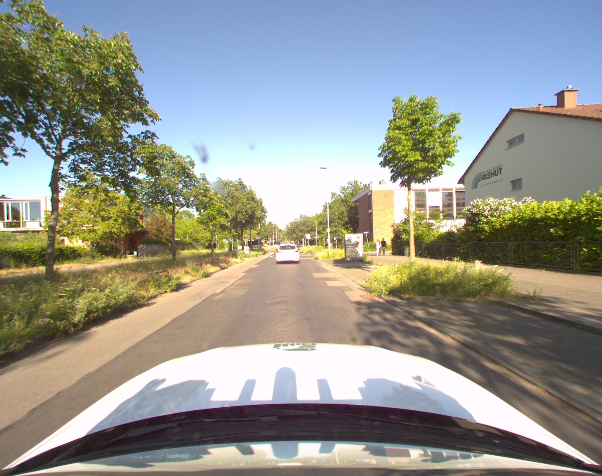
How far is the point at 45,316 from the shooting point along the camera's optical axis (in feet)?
14.4

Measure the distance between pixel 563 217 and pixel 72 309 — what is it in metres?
14.6

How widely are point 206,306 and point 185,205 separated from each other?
1103 centimetres

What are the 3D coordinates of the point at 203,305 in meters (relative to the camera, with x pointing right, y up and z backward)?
(-2.56, -1.75, -6.74)

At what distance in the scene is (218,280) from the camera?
38.7ft

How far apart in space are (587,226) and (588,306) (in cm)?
569

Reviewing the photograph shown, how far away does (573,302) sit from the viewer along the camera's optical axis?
550 cm

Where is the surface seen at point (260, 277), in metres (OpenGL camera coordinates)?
(-1.86, -1.77, -11.78)

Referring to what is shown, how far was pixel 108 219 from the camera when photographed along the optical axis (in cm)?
2222

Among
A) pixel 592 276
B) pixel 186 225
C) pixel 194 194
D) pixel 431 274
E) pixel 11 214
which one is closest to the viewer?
pixel 431 274

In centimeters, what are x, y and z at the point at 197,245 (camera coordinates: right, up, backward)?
(-1878, -128, -4714)

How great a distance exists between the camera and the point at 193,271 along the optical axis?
12936 mm

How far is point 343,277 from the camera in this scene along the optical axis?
39.3 ft

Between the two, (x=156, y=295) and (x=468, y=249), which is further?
(x=468, y=249)

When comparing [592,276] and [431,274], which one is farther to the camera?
[592,276]

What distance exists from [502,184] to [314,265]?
13707 mm

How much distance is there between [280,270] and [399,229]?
40.9 ft

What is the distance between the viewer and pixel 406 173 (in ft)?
28.4

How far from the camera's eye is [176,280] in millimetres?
9239

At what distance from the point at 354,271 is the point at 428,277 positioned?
22.0ft

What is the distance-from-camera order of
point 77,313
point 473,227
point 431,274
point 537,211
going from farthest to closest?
point 473,227 > point 537,211 > point 431,274 > point 77,313

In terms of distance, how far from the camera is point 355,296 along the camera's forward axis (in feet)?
25.1

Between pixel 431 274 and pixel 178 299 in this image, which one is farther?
pixel 178 299
